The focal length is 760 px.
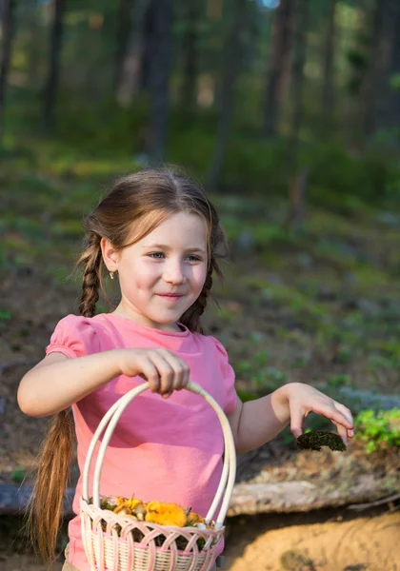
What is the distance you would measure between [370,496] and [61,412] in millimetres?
2511

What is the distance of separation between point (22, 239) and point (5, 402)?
4.70 m

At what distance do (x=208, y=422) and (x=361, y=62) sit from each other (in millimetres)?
20281

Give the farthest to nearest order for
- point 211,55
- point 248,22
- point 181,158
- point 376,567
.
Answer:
1. point 211,55
2. point 248,22
3. point 181,158
4. point 376,567

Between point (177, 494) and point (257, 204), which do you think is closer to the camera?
point (177, 494)

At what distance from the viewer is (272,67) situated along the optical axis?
21.1 meters

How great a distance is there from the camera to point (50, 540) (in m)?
2.66

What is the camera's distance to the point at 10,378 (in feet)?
16.7

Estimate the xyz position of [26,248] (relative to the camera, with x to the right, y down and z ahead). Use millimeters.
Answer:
(-2035, -429, 8867)

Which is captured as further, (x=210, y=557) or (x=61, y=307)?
(x=61, y=307)

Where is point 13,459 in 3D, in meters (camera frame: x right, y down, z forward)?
(-1.12, 1.04, 4.54)

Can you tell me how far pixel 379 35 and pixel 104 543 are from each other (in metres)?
21.5

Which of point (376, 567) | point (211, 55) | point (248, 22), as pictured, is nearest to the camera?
point (376, 567)

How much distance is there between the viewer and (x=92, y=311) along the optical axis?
280 cm

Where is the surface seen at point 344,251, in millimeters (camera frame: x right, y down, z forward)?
(2444, -573, 12828)

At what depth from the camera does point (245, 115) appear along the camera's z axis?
1210 inches

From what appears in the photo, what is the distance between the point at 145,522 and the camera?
6.40ft

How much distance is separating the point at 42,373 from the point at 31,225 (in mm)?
8312

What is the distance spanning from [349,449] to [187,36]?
837 inches

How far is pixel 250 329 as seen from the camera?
7.80 m

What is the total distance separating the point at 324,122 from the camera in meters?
30.3

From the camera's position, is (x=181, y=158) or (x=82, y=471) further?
(x=181, y=158)

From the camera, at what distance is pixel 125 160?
1684 centimetres
